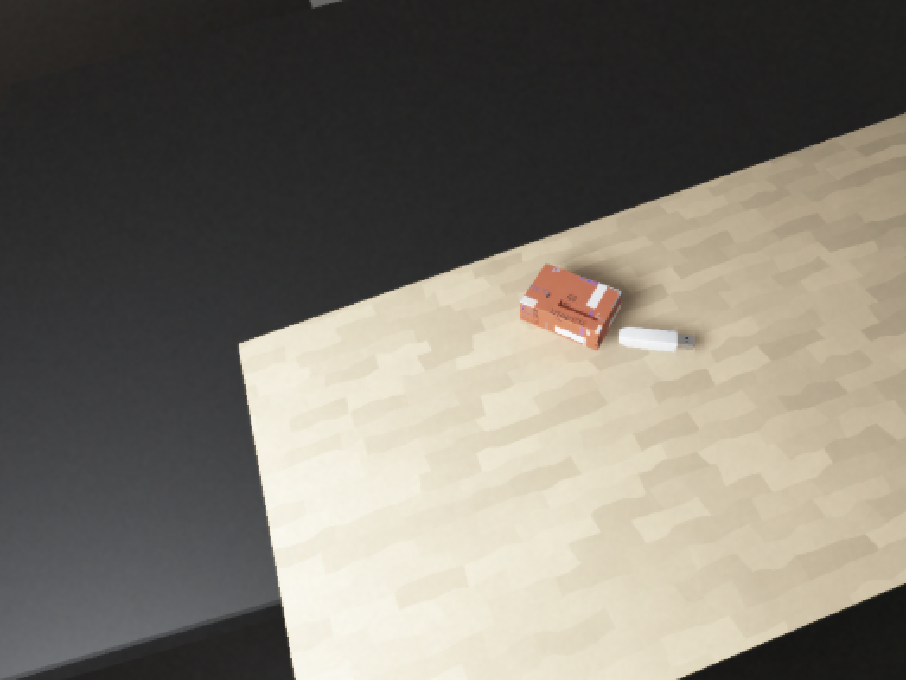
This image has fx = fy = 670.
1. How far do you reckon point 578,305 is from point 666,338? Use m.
0.067
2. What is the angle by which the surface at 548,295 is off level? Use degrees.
0
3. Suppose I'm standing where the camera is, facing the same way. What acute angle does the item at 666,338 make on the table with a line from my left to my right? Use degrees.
12
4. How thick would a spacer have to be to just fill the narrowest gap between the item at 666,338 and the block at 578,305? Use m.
0.008
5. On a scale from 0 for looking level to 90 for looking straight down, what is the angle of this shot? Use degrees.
55
